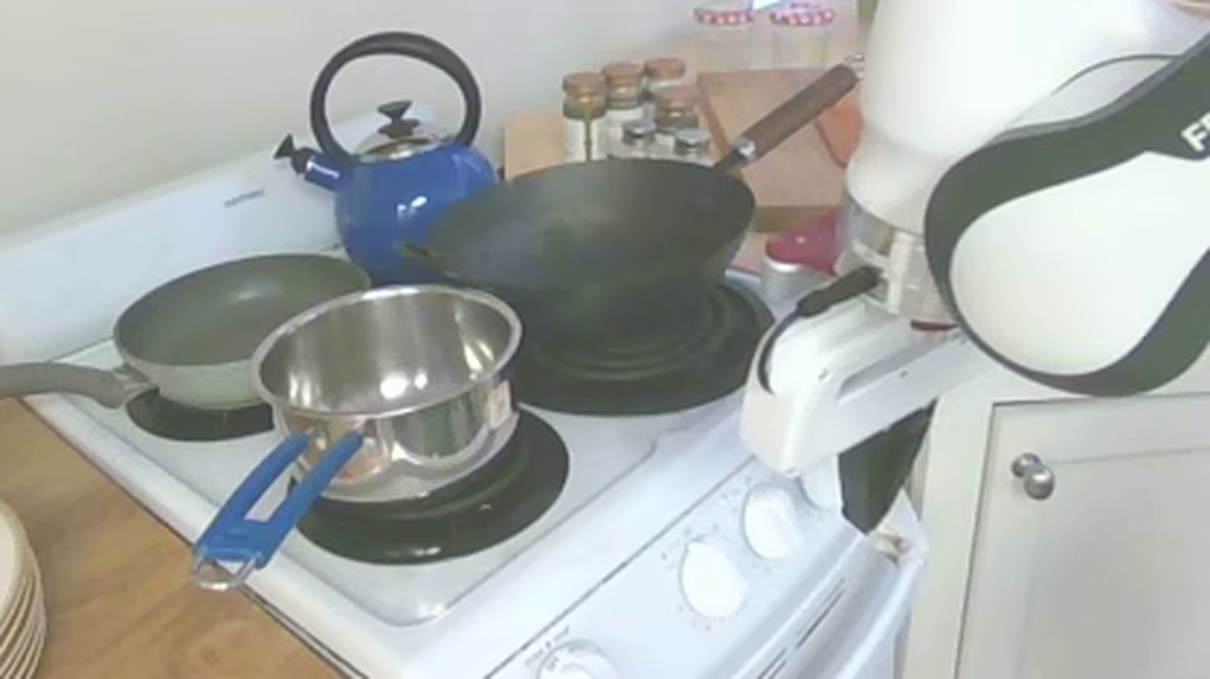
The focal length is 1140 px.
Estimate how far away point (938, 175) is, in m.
0.494
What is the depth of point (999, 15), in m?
0.451
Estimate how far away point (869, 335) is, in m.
0.532
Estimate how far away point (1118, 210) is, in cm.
36.0
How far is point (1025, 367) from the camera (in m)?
0.399
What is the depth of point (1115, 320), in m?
0.369
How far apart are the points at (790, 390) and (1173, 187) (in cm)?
21.1
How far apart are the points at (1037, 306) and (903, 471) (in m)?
0.279
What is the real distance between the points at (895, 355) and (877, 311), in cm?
3.4
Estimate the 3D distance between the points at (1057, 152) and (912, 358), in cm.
21.3
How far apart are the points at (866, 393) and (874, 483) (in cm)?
9.2
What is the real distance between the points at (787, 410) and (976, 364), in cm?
13.9
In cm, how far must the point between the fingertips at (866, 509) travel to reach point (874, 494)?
3.3
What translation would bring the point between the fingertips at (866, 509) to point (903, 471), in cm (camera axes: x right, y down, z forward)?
1.3, -2.7, -2.3
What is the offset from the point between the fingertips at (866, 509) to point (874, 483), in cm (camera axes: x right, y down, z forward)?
-0.7, -2.4, -3.5
